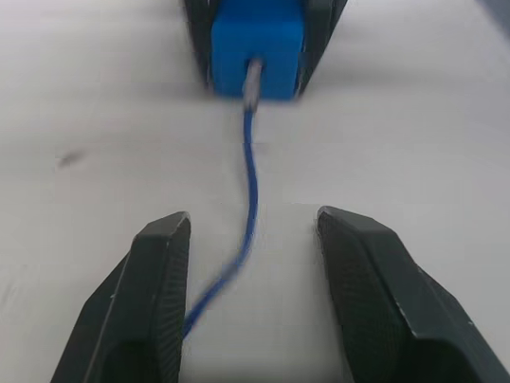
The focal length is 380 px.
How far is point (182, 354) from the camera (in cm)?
7.9
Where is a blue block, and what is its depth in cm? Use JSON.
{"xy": [258, 23], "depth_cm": 11.6}
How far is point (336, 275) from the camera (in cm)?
8.4
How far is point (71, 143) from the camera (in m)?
0.120
